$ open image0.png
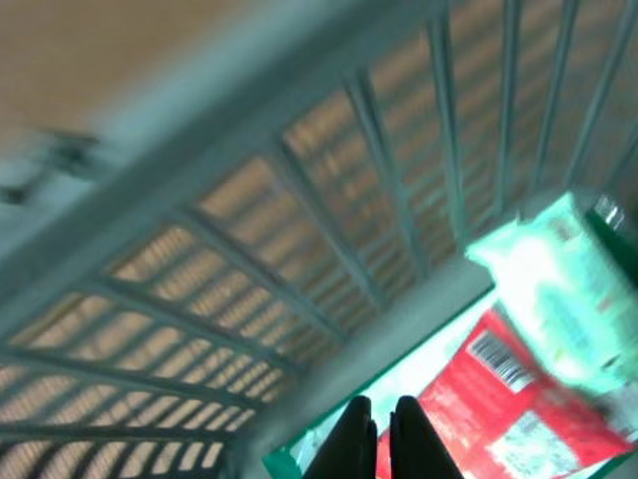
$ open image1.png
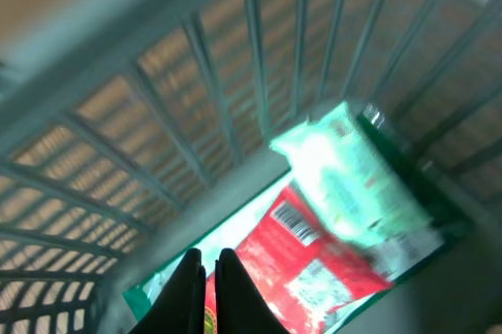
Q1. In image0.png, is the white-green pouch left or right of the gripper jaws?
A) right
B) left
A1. A

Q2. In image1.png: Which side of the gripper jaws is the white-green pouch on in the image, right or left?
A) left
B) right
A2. B

